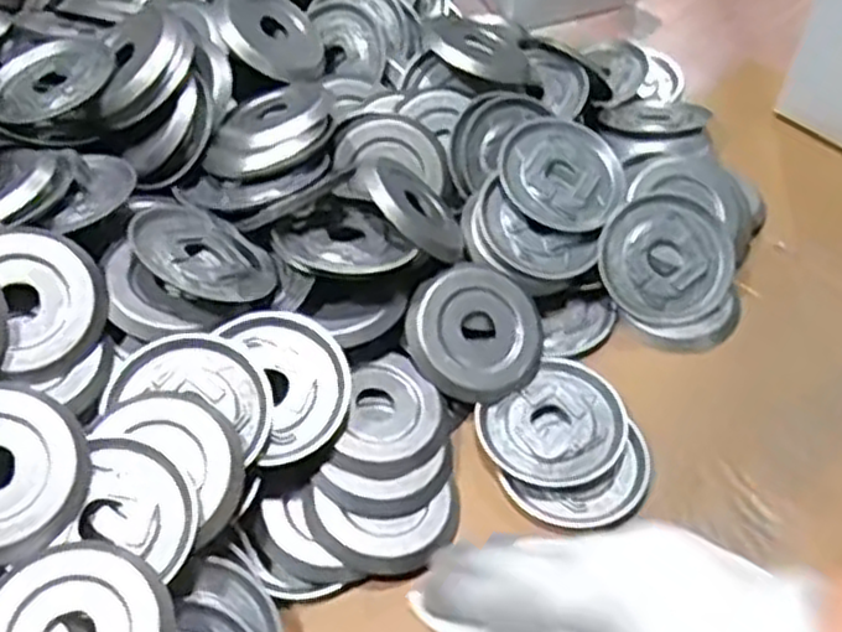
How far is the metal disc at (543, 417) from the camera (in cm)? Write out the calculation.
Edge pixels: (474, 421), (628, 421)
Actual size ≈ 8.9 cm
Size in pixels = 628 − 474 = 154 px
Focal length ≈ 870 px
Distance = focal length × actual size ÷ size in pixels = 870 × 8.9 ÷ 154 = 50.3 cm
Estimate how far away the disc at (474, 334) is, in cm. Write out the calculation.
Edge pixels: (471, 264), (471, 404)
Actual size ≈ 8.4 cm
Size in pixels = 404 − 264 = 140 px
Distance = focal length × actual size ÷ size in pixels = 870 × 8.4 ÷ 140 = 52.2 cm
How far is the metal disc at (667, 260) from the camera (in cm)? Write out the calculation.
Edge pixels: (597, 260), (736, 260)
Actual size ≈ 8.9 cm
Size in pixels = 736 − 597 = 139 px
Distance = focal length × actual size ÷ size in pixels = 870 × 8.9 ÷ 139 = 55.7 cm
